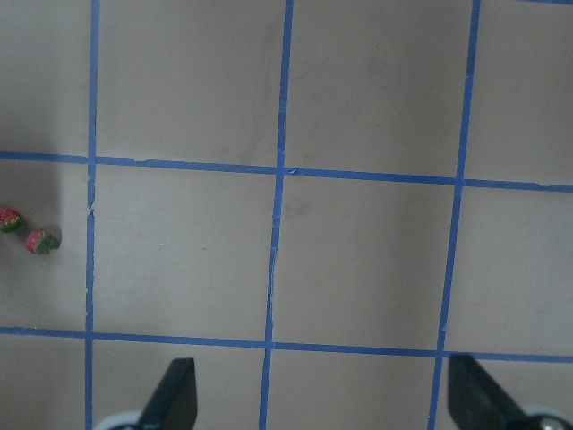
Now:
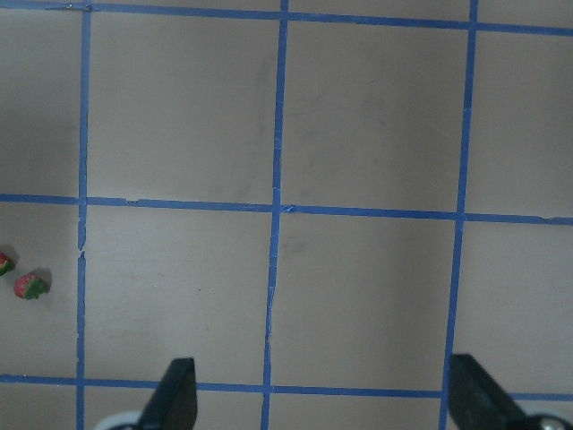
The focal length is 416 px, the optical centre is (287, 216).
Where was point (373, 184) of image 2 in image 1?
[375, 148]
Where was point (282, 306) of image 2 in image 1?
[284, 266]
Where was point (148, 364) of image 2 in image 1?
[154, 319]
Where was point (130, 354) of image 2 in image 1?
[137, 309]
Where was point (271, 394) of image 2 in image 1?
[272, 350]
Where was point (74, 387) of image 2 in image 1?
[83, 340]
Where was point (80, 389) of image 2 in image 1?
[88, 342]
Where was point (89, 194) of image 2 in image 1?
[98, 154]
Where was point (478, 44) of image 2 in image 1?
[482, 11]
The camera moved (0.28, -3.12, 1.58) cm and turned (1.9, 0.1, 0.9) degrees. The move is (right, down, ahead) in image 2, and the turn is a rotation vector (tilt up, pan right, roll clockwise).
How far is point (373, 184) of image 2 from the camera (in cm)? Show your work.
Same point in image 1: (375, 148)
Lens distortion: small
Without the rotation = (375, 148) rotated by (-1.9, -0.1, -0.9) degrees = (373, 161)
Parallax in y = 161 − 184 = -23 px
Pixels from centre = 161 − 216 = -55 px
Depth = (focal length × move down − pixels from centre × move ahead) / parallax = (416 × (-3.12) − (-55) × 1.58) / (-23) = (-1297.92 − (-86.9)) / (-23) = -1211.02 / (-23) = 52.7 cm
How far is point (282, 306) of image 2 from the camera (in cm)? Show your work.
Same point in image 1: (284, 266)
Lens distortion: small
Without the rotation = (284, 266) rotated by (-1.9, -0.1, -0.9) degrees = (284, 280)
Parallax in y = 280 − 306 = -26 px
Pixels from centre = 280 − 216 = 64 px
Depth = (focal length × move down − pixels from centre × move ahead) / parallax = (416 × (-3.12) − 64 × 1.58) / (-26) = (-1297.92 − 101.12) / (-26) = -1399.04 / (-26) = 53.8 cm
